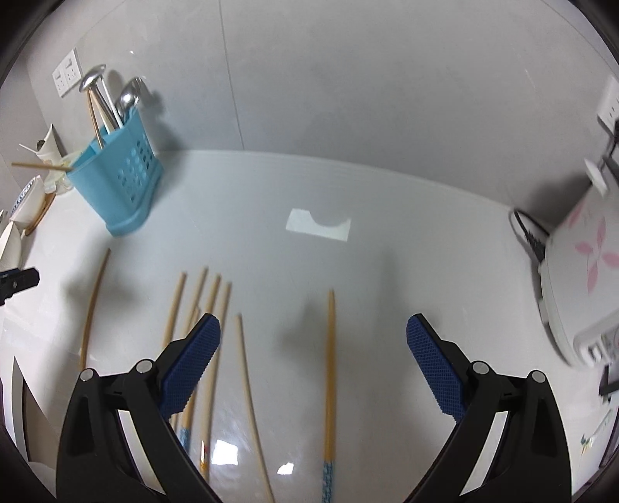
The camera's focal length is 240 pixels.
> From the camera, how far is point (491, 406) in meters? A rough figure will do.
0.04 meters.
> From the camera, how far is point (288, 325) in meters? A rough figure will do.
0.21 meters.
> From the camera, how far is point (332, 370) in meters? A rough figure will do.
0.19 meters.
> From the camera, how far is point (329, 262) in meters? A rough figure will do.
0.25 meters.
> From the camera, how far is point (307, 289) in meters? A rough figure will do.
0.23 meters.
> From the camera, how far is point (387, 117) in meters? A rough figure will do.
0.26 meters.
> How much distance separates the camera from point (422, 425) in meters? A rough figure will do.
0.16 meters.
